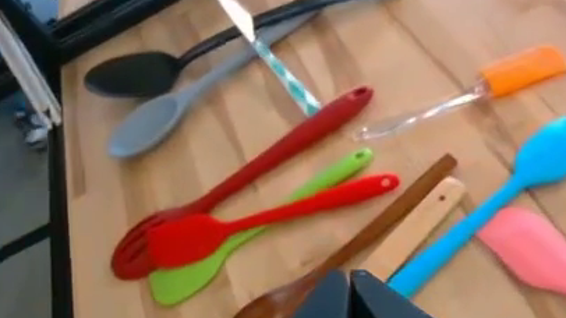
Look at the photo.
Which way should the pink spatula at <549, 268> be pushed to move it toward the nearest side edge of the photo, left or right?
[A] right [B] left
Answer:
[A]
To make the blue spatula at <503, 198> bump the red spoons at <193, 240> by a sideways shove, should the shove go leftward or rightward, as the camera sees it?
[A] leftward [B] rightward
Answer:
[A]
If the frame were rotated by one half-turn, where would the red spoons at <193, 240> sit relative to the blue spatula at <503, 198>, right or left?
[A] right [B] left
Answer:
[A]
